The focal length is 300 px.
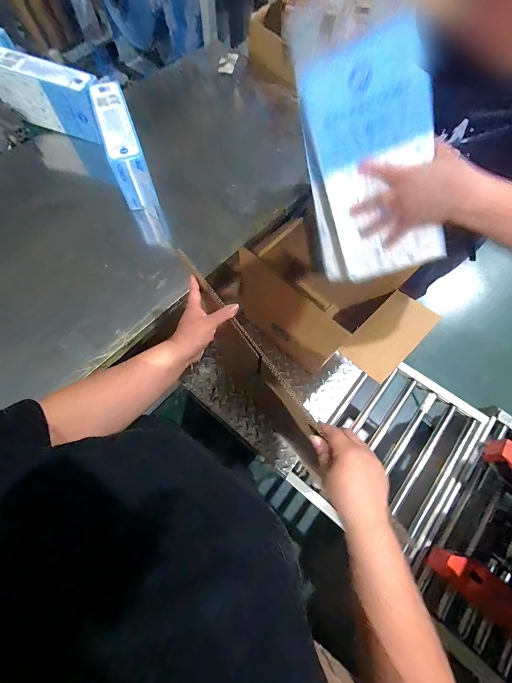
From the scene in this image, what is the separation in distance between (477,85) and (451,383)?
7.415 feet

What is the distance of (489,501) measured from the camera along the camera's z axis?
92.8cm

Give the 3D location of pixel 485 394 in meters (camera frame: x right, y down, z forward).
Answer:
(1.622, 0.376, 2.105)

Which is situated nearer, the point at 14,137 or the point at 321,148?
the point at 321,148

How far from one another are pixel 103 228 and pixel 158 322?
0.74 metres

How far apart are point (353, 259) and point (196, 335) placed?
304mm

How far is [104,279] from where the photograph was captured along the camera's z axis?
1392 millimetres

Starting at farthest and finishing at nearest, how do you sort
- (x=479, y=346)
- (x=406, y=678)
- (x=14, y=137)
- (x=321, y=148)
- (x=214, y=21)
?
(x=479, y=346) > (x=214, y=21) > (x=14, y=137) > (x=321, y=148) > (x=406, y=678)

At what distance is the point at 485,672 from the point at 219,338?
1.21m

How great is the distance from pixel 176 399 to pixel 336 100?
123.9 centimetres

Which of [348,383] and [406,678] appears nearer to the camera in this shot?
[406,678]

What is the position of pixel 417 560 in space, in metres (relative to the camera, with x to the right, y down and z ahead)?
(0.472, 0.639, 0.869)

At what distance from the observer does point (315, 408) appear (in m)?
1.03

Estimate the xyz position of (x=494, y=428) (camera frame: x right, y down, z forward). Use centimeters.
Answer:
(79.2, 28.8, 99.1)

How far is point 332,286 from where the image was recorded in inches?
43.72

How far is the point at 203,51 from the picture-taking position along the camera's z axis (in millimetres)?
1390

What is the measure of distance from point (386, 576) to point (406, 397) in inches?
32.38

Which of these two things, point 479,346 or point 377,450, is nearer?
point 377,450

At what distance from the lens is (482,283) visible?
2.14 m

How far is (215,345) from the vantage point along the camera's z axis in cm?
106.7

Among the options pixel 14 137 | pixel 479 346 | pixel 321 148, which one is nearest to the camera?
pixel 321 148

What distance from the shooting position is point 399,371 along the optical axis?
1.09 m

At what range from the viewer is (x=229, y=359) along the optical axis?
1060 mm
